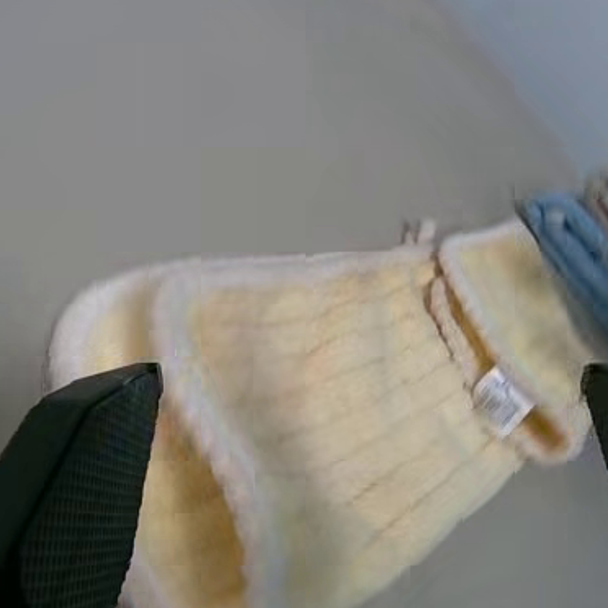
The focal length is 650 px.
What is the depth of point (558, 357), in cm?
37.4
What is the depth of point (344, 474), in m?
0.21
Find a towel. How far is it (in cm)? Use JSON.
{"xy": [322, 427], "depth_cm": 21.2}
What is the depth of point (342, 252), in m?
0.30
